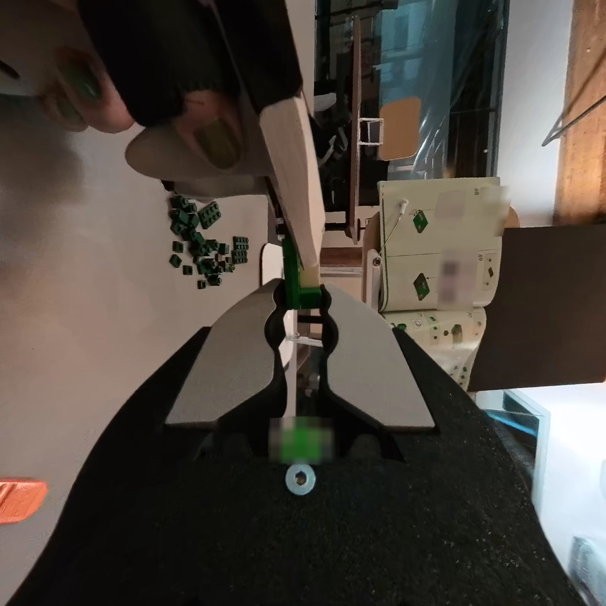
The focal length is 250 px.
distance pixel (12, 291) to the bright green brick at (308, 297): 13.0 cm.
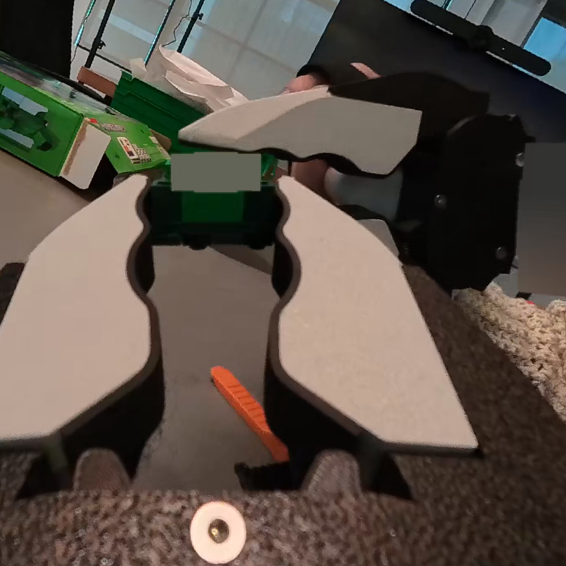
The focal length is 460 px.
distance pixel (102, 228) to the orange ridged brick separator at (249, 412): 18.8 cm.
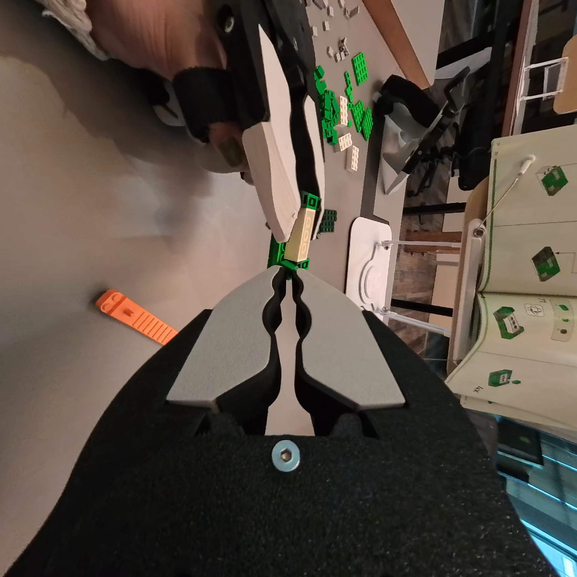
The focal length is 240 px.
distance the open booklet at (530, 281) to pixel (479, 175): 145.8 cm.
